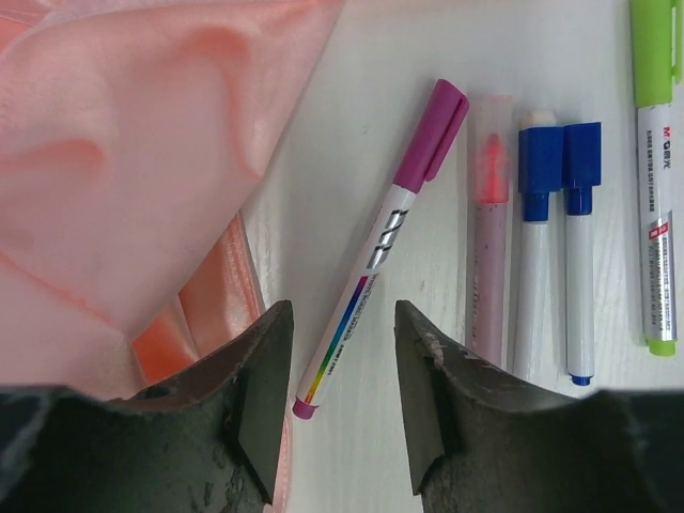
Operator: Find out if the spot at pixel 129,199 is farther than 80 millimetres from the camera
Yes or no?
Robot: Yes.
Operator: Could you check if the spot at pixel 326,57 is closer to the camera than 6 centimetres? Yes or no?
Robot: No.
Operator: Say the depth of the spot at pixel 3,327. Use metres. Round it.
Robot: 0.10
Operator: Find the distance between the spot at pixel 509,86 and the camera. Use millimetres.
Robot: 158
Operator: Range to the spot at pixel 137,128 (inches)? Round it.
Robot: 6
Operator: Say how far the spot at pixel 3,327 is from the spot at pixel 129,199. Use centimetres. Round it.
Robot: 5
